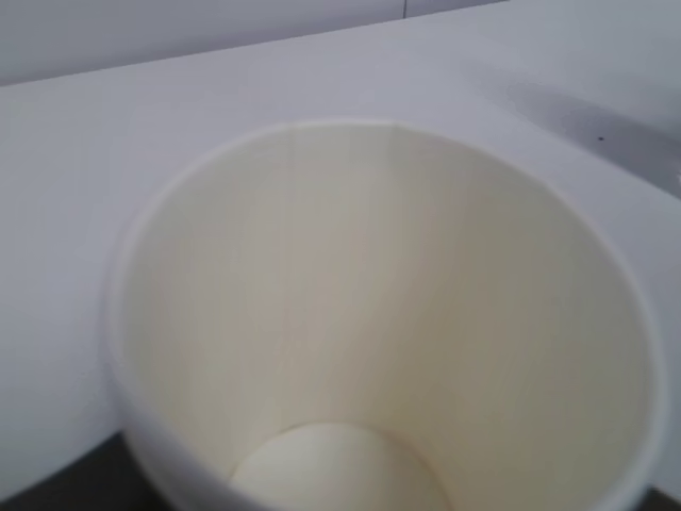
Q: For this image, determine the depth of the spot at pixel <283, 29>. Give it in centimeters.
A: It's 40.1 centimeters away.
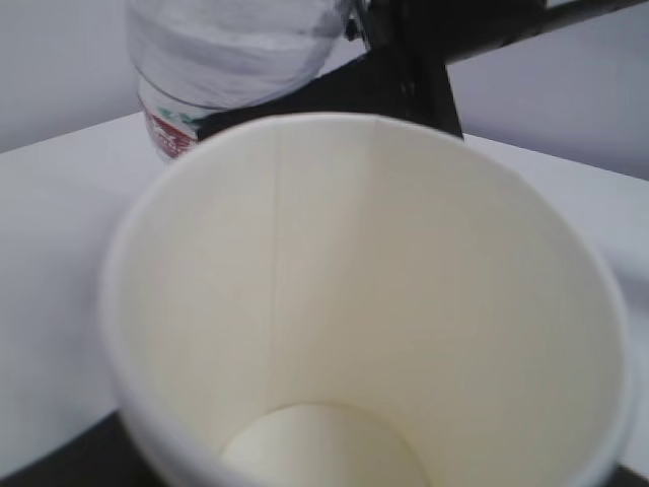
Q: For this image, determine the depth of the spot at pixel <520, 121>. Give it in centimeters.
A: It's 59.1 centimeters away.
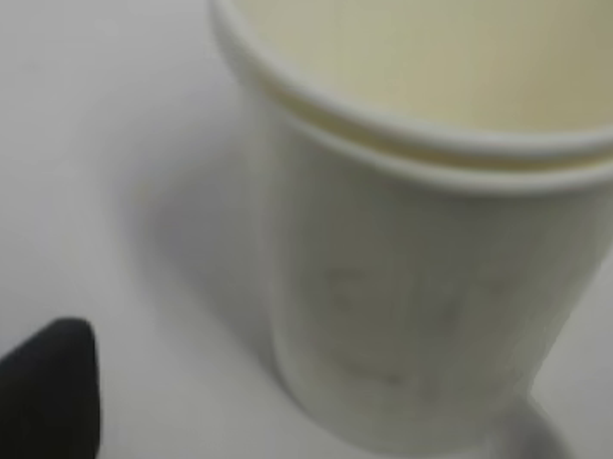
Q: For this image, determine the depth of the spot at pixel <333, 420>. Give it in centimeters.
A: It's 15.0 centimeters away.
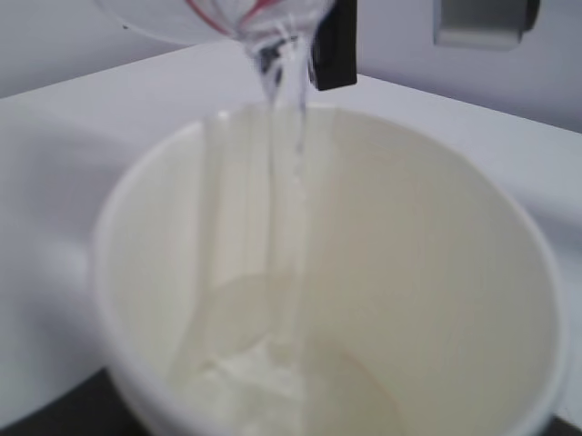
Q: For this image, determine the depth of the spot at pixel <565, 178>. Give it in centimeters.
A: It's 41.4 centimeters away.
